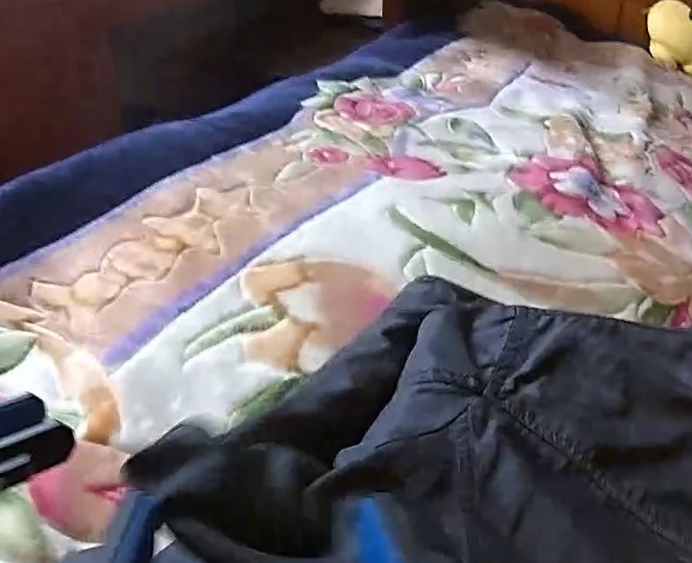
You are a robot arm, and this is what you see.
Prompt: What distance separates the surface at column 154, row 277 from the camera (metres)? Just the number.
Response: 0.370

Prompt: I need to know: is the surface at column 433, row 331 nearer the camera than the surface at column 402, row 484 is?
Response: no

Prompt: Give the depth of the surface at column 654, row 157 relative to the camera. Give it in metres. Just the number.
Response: 0.692

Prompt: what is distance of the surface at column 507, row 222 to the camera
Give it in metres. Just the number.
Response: 0.473

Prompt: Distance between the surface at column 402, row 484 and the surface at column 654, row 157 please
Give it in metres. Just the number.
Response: 0.695

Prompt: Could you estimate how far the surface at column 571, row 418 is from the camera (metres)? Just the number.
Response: 0.243

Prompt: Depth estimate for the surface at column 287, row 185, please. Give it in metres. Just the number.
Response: 0.496

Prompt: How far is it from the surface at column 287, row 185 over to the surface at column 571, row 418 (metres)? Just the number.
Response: 0.336

